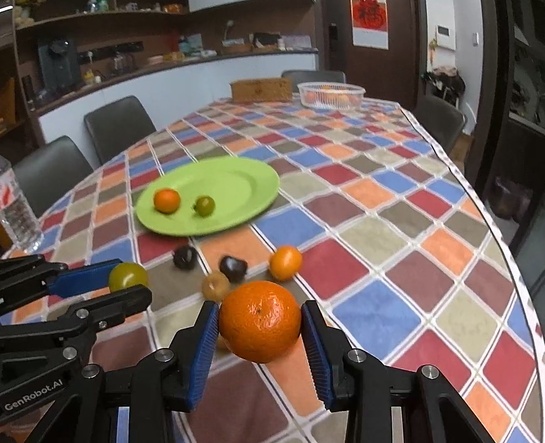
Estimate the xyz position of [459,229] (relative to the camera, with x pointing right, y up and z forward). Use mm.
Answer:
(270, -7, 296)

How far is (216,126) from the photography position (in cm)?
72.7

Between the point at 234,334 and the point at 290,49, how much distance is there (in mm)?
2248

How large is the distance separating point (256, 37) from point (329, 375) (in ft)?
7.901

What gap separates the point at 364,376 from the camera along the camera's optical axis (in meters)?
0.063

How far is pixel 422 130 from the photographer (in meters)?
0.660

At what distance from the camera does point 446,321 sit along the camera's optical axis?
192 mm

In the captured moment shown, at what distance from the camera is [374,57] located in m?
1.875

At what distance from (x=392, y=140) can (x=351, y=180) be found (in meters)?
0.276

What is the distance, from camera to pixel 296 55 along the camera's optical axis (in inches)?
66.85

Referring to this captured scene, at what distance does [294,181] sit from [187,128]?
516 mm

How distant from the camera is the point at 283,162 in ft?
1.551

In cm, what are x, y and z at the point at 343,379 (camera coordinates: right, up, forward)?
(2.3, -4.9, 6.7)

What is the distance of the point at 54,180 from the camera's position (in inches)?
26.85

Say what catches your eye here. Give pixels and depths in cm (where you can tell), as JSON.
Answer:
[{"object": "wicker box", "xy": [261, 89], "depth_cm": 96.6}, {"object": "brown fruit", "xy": [215, 285], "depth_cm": 22.0}, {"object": "clear basket", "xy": [330, 94]}, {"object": "water bottle", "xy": [9, 200]}]

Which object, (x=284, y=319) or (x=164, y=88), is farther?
(x=164, y=88)

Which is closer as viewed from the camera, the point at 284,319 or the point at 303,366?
the point at 284,319

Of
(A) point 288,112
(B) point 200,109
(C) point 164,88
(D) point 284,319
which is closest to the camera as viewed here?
(D) point 284,319
